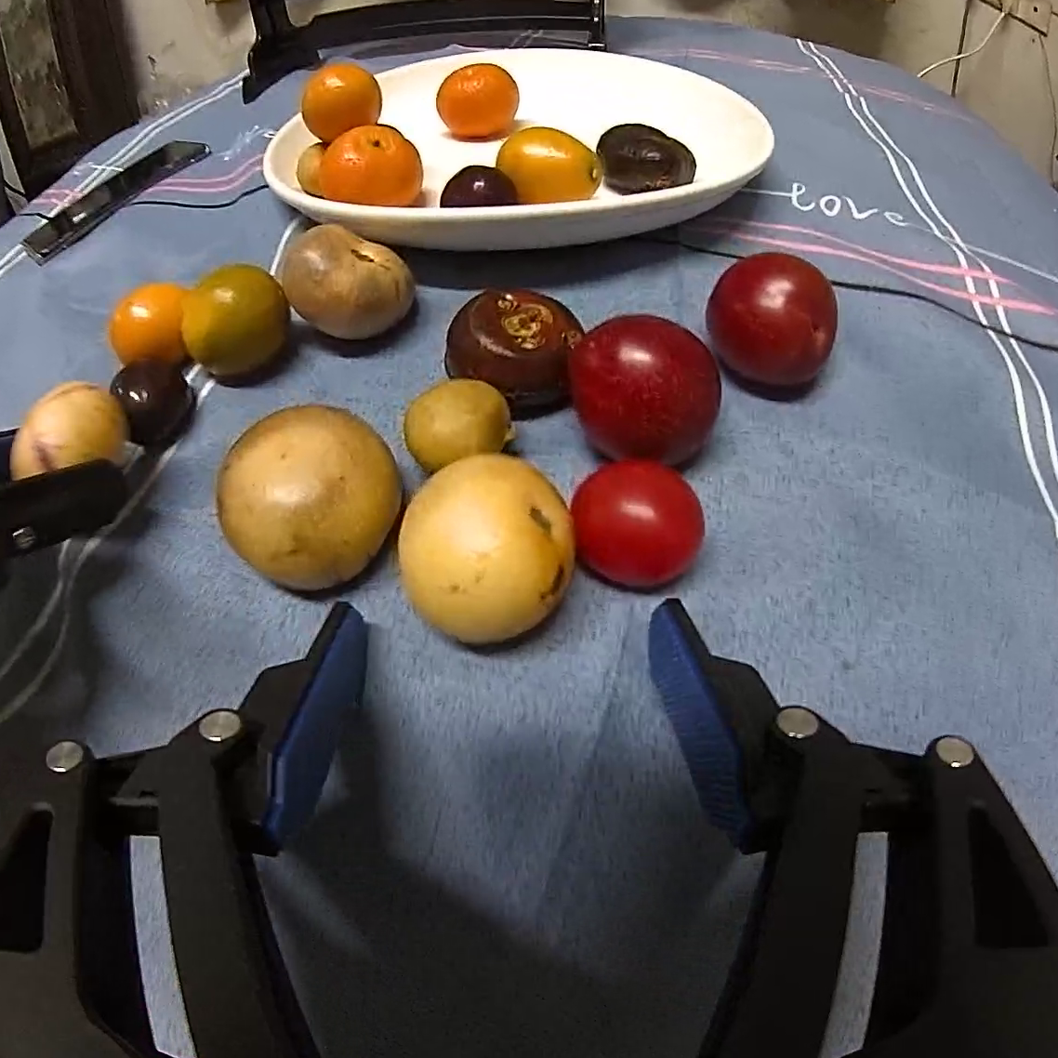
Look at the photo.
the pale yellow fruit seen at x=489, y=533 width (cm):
3.4
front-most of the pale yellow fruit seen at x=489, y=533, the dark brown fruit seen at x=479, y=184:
pale yellow fruit
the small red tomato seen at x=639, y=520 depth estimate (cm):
11.6
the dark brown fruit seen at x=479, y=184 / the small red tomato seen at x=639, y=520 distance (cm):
13.9
